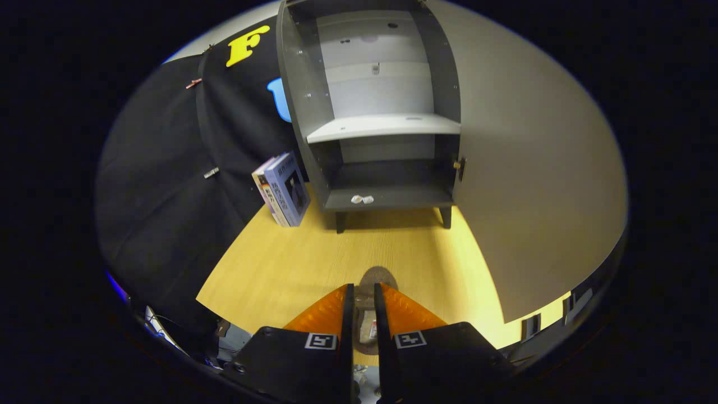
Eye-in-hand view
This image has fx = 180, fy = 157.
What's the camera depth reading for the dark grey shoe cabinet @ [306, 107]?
340 millimetres

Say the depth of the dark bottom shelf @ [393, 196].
471 millimetres

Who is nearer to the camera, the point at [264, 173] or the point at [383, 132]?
the point at [383, 132]

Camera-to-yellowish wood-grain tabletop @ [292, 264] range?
474 millimetres

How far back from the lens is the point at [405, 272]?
418 millimetres

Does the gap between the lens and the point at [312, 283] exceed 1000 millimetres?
no

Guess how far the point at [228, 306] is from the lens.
348 millimetres

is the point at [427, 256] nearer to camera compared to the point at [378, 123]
no

